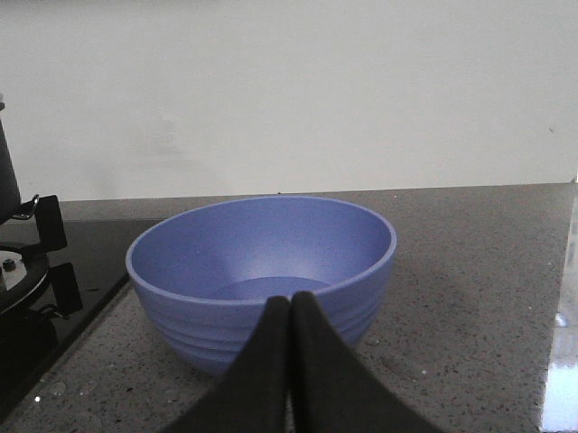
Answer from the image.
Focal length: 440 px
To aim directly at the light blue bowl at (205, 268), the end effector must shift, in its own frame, down.
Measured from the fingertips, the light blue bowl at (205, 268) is 200 millimetres away.
